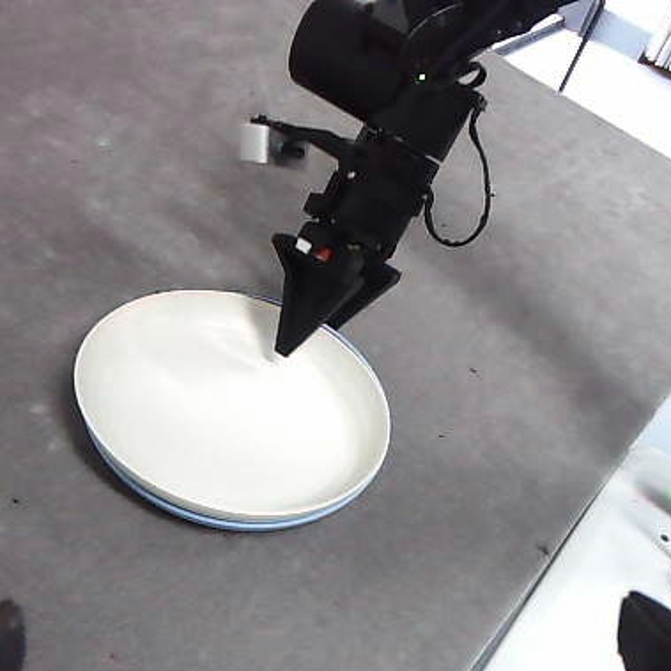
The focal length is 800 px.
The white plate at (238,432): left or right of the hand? Hmm, left.
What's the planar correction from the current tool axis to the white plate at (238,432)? It's 6 centimeters left and 12 centimeters down in the gripper's frame.
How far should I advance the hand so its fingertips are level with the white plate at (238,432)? Roughly 38 centimeters.
